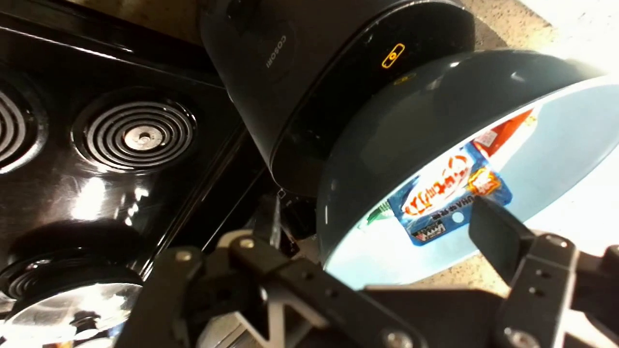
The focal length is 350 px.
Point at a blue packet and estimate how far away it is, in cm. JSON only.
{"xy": [431, 204], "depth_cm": 28.0}
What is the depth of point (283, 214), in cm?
52.8
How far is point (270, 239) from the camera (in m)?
0.13
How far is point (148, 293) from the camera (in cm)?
9.1
